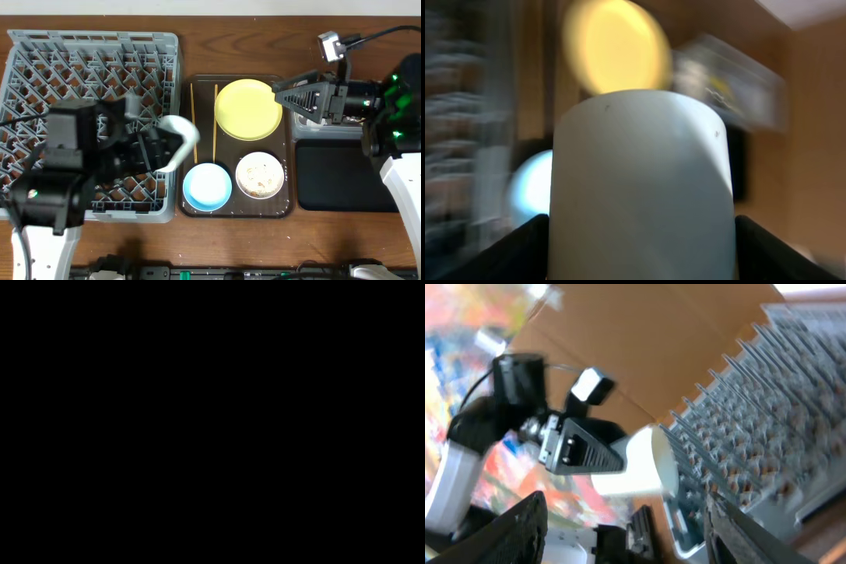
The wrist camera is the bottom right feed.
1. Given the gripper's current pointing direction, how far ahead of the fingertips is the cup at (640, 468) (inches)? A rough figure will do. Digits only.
6
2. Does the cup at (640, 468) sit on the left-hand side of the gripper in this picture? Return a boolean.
false
